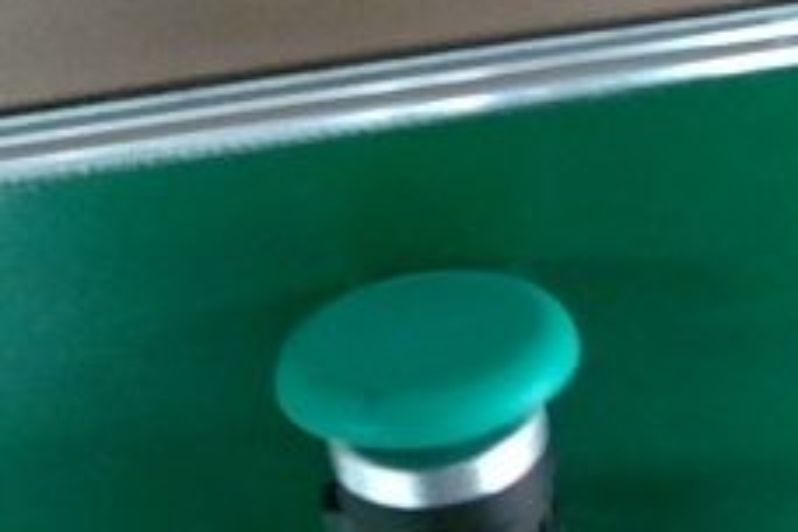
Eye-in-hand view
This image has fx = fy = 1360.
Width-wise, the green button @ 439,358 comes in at 0.039 m.
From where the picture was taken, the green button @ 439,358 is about 0.172 m away.
